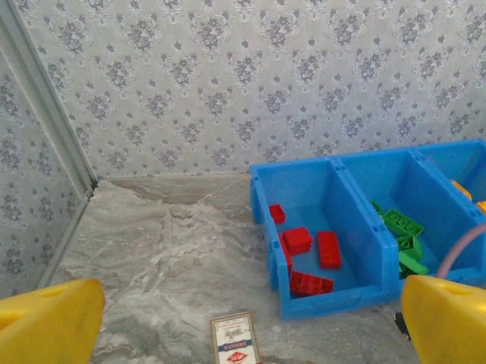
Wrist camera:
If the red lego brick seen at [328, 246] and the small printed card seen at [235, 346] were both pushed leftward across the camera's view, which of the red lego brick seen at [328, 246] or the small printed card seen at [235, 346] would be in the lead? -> the small printed card
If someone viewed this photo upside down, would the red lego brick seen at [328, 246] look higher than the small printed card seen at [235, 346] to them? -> no
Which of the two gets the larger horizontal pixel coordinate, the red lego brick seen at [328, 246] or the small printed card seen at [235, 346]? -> the red lego brick
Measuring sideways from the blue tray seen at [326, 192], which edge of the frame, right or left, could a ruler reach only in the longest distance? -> left
